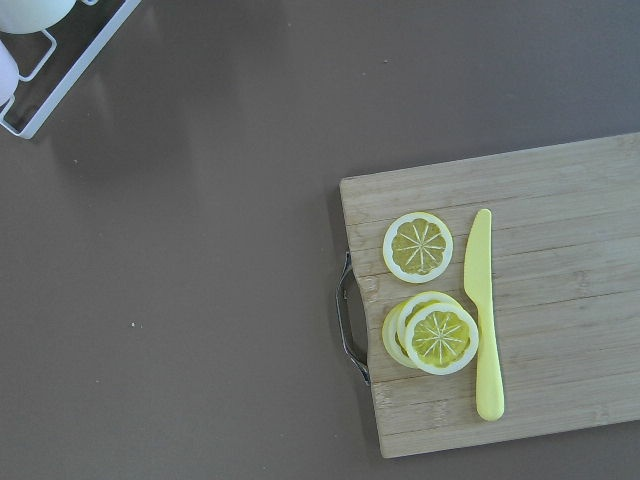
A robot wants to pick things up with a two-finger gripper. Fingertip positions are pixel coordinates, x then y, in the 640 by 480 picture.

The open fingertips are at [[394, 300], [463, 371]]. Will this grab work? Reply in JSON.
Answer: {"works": true}

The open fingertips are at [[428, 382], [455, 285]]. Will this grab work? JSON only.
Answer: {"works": true}

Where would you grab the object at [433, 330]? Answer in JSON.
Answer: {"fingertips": [[394, 375], [465, 293]]}

